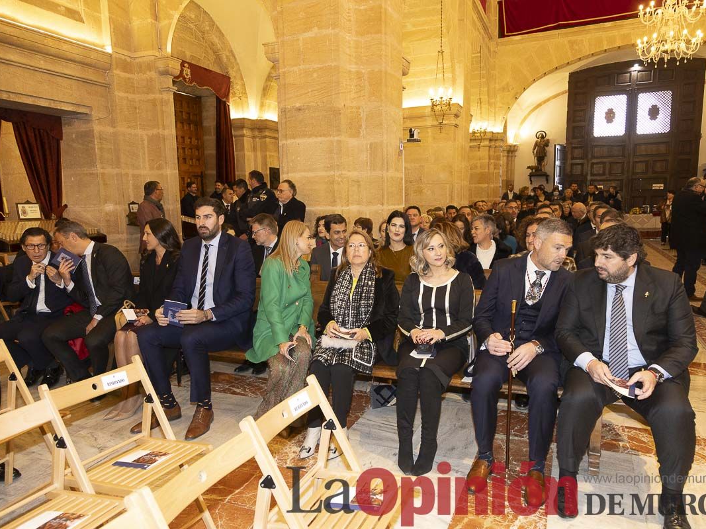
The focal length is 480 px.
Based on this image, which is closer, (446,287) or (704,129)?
(446,287)

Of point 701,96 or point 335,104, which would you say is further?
point 701,96

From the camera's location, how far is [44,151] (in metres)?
7.97

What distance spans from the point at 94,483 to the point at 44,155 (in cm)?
765

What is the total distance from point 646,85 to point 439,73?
12.6 m

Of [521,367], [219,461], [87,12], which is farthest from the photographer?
[87,12]

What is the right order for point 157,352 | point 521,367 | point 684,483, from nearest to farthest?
point 684,483, point 521,367, point 157,352

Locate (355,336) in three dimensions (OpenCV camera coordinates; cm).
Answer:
(2, 47, 312)

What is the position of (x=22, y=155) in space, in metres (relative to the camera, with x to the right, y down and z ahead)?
(-5.32, -1.77, 7.75)

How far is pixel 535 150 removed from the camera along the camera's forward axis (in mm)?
19363

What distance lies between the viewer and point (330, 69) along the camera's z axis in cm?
555

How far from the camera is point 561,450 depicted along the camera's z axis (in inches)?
97.0

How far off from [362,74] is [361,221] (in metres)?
2.03

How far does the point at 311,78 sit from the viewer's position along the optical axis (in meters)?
5.64

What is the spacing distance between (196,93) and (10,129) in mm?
4280

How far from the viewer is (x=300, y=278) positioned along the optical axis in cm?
343

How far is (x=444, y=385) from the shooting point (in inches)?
111

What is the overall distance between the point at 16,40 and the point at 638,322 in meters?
7.85

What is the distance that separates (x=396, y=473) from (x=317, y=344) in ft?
3.57

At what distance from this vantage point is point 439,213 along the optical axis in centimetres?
693

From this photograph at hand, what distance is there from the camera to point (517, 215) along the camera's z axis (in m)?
7.86

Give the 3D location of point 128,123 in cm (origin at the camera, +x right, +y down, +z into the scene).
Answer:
(-388, -243, 828)

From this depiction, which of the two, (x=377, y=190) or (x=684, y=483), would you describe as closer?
(x=684, y=483)
